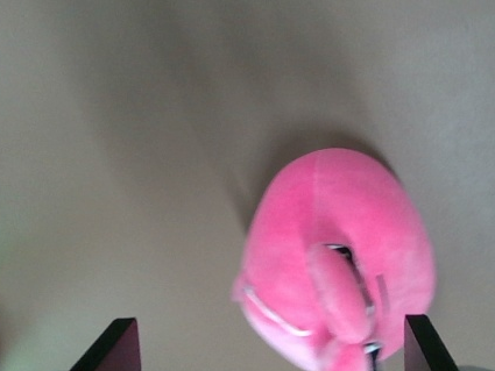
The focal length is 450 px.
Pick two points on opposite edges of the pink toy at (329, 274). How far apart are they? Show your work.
True span ≈ 16.4 cm
Opposite edges: (278, 352), (394, 177)
Span in pixels = √((394 - 278)² + (352 - 177)²) = 210 px
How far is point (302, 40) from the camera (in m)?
0.42
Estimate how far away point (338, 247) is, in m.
0.30
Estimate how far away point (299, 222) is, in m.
0.33
